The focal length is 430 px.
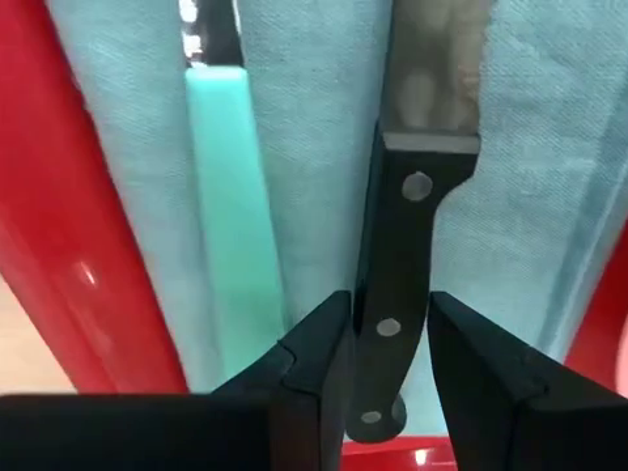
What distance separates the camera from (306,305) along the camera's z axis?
11.5 cm

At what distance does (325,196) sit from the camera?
9.6 cm

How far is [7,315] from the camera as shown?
0.127 m

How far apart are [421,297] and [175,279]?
0.200 ft

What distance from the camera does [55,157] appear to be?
0.088 meters

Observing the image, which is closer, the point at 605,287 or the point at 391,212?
the point at 391,212

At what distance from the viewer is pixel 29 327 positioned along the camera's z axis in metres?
0.130

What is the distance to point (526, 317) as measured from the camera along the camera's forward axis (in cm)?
11.9

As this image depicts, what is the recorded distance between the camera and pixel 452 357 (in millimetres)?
82

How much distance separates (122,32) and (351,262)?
0.067 metres

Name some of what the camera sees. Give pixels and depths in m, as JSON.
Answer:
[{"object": "teal napkin", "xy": [314, 157], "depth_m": 0.090}, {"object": "knife", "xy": [395, 275], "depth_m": 0.093}]

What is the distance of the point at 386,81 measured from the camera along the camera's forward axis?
7.5 cm

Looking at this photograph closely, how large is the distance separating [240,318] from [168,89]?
57 mm

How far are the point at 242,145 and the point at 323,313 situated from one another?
0.125 ft

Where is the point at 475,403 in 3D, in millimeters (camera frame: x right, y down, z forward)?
(28, 29, 71)

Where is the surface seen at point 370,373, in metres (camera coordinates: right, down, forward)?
(0.015, 0.036, 0.108)

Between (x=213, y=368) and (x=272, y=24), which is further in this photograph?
(x=213, y=368)

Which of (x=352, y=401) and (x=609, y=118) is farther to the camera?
(x=352, y=401)
